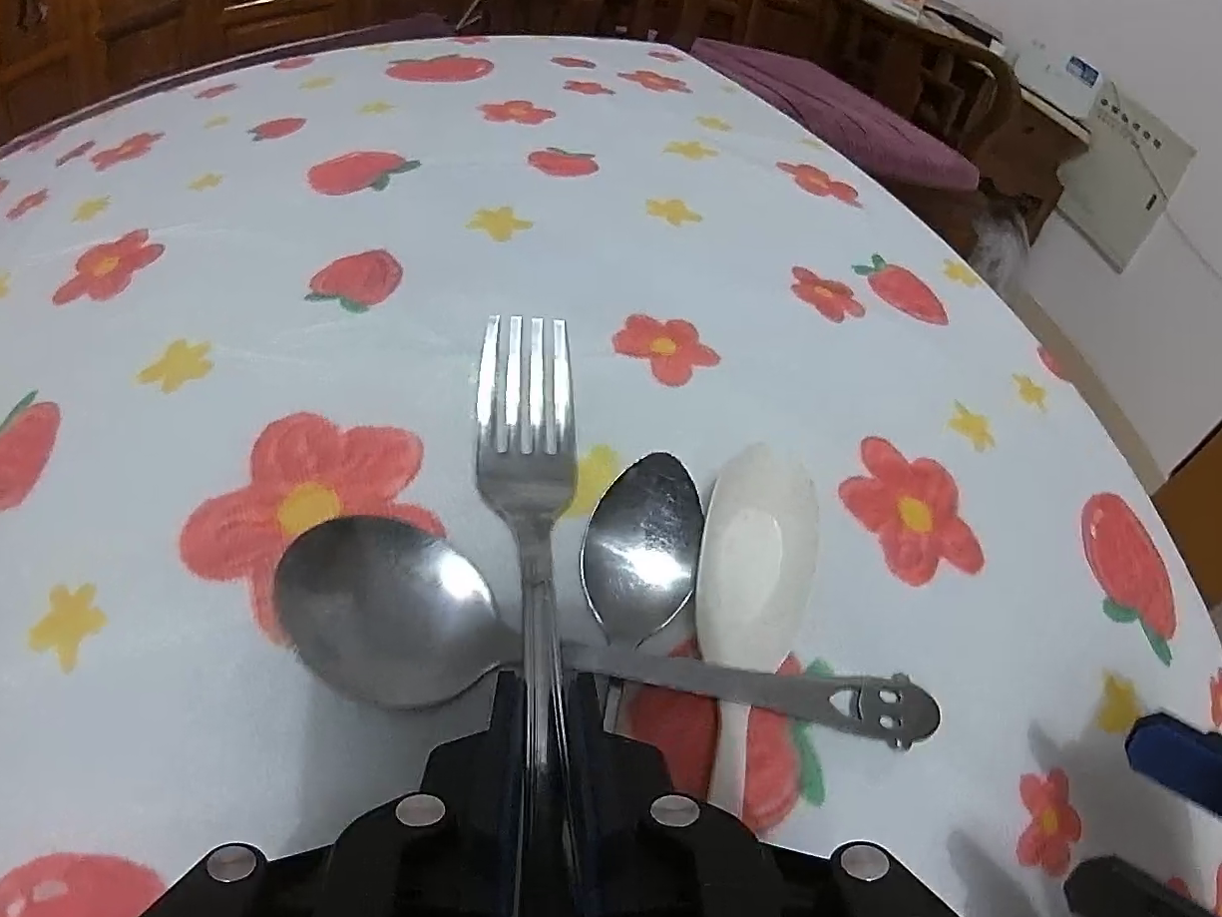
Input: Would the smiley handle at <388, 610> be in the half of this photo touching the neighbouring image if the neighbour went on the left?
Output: Yes
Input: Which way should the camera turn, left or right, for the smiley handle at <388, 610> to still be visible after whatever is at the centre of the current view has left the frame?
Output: Left
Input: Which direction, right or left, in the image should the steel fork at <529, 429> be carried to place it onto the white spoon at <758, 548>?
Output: Right
